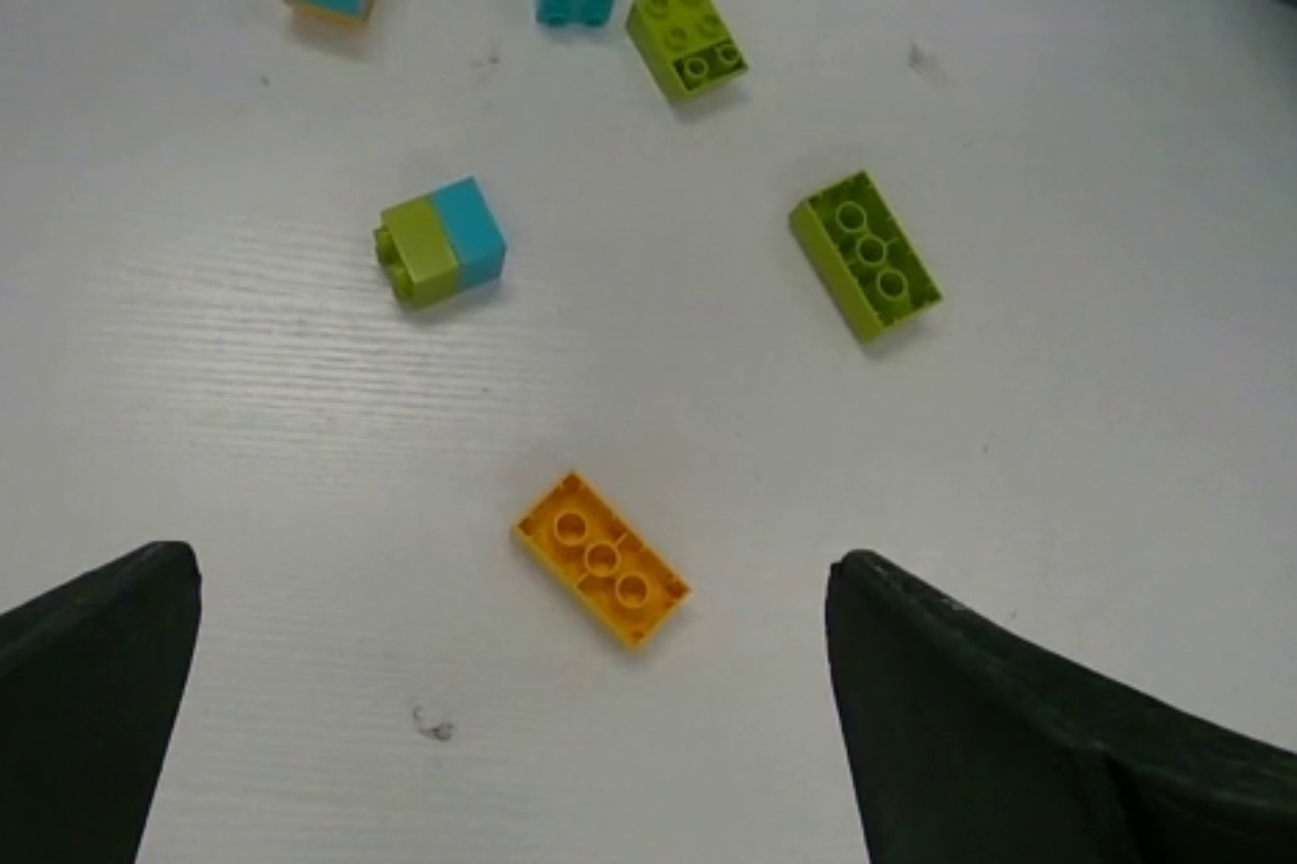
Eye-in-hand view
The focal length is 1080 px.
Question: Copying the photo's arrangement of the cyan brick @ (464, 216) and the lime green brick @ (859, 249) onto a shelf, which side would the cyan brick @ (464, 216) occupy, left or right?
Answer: left

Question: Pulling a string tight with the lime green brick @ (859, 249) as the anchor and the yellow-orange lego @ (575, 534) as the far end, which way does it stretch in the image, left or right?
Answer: left

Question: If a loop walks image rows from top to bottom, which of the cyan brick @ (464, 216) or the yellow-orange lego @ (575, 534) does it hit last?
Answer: the yellow-orange lego

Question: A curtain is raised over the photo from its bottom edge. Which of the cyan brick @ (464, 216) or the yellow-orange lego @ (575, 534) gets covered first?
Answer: the yellow-orange lego

